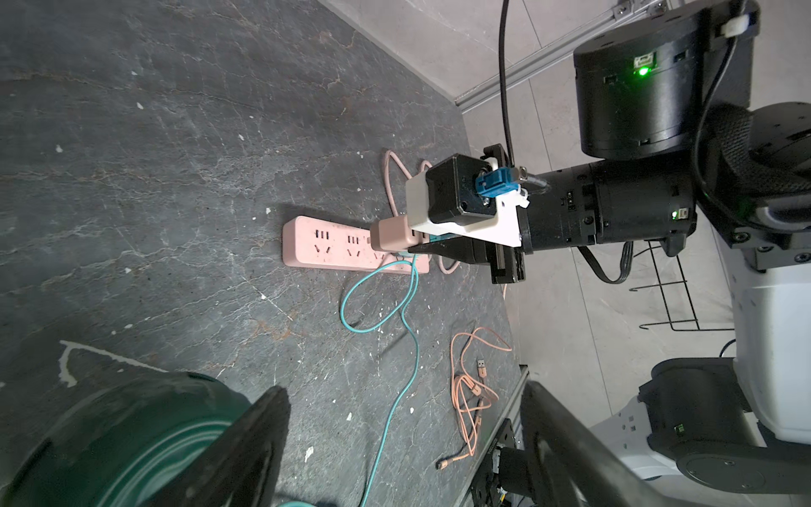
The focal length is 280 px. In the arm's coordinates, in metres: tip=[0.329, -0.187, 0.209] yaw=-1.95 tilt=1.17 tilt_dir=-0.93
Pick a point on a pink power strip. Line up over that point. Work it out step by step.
Pink power strip: pixel (319, 243)
Where the gripper would land: (196, 393)
Gap right in the image: about 0.065 m
Gap up in the image: about 0.124 m
Image right, in the arm's axes = (cos(yaw), sin(yaw)) = (cos(-1.95), sin(-1.95)) = (-0.370, -0.929)
Image up, in the arm's axes = (-sin(yaw), cos(yaw)) = (0.929, -0.370)
Move = gap right * image right + gap up * image up = 0.065 * (-0.370, -0.929) + 0.124 * (0.929, -0.370) = (0.091, -0.106) m
New position = tip + move = (0.329, -0.187) + (0.091, -0.106) = (0.420, -0.293) m
Length of the move = sqrt(0.091^2 + (-0.106)^2) = 0.140 m
Lined up before the move (within 0.02 m)? 0.140 >= 0.02, so no
